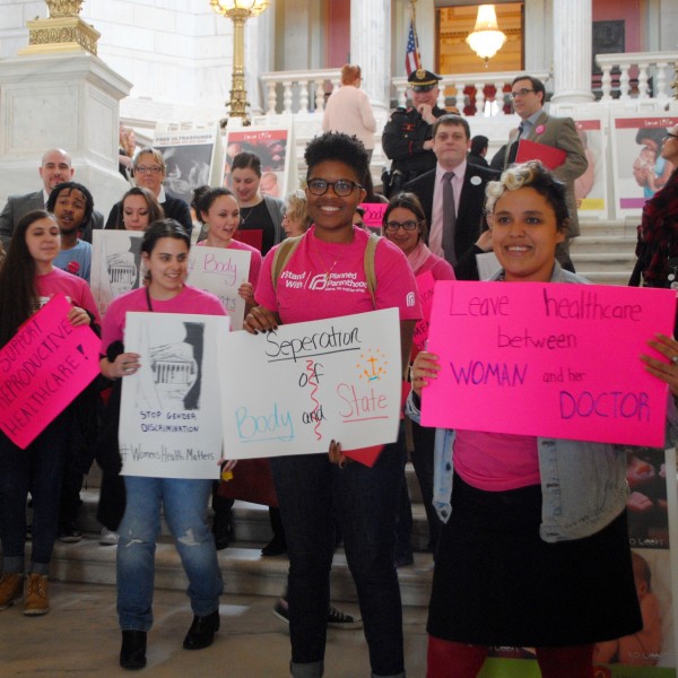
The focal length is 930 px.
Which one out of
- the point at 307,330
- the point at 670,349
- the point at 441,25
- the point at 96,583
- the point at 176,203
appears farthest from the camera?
the point at 441,25

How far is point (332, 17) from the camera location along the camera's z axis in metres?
21.0

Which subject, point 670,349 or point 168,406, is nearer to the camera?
point 670,349

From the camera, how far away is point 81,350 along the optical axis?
158 inches

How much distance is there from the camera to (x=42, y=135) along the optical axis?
8.52 metres

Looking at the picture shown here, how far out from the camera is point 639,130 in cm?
1026

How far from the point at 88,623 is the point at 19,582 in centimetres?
46

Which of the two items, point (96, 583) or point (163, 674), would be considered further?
point (96, 583)

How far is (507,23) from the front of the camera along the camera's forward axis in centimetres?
2195

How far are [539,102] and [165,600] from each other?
4333mm

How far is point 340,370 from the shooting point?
114 inches

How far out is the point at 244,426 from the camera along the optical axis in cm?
304

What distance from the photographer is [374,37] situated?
16.9 meters

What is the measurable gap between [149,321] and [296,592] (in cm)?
125

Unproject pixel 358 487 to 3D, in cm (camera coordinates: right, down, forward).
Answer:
(6, 46, 288)

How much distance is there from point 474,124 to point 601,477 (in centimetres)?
1403

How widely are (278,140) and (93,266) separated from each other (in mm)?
6215

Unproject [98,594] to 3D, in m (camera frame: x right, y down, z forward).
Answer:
(-1.14, 1.22, 4.45)

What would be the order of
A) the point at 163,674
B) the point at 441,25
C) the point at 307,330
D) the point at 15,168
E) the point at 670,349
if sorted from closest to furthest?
the point at 670,349 < the point at 307,330 < the point at 163,674 < the point at 15,168 < the point at 441,25

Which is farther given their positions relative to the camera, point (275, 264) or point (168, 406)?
point (168, 406)

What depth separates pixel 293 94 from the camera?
1852cm

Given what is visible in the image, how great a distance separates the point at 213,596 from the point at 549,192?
86.7 inches

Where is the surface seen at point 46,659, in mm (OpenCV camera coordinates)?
(-1145, 1255, 3664)
